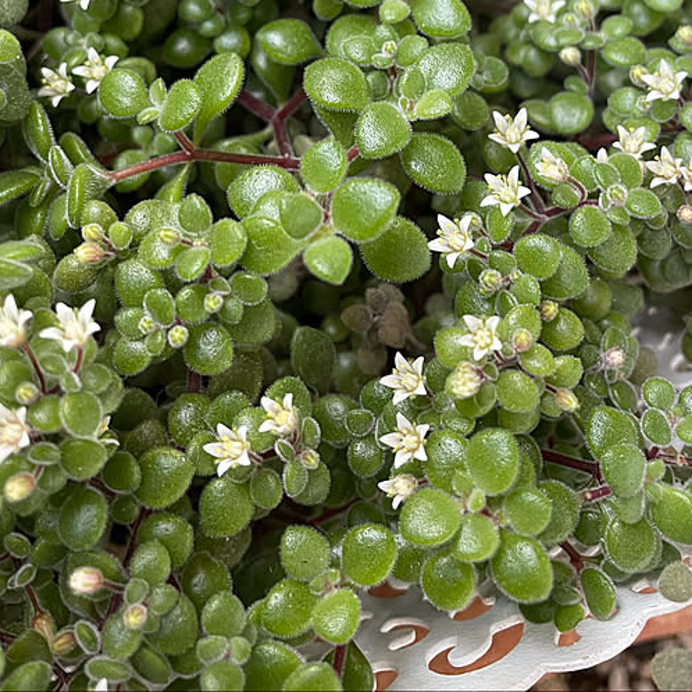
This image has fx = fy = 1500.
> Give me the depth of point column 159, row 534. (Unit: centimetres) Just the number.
22.2
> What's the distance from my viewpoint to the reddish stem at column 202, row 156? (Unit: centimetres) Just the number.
24.4
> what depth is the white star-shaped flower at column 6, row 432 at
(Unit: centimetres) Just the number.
20.5
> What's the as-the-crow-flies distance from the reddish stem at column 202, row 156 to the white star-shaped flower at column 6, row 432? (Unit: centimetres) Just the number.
6.0
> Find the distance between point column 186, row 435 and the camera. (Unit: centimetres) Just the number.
23.1
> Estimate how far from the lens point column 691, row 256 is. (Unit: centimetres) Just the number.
25.4
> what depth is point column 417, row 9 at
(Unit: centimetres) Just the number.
24.5
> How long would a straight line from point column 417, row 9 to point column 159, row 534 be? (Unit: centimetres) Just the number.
9.3
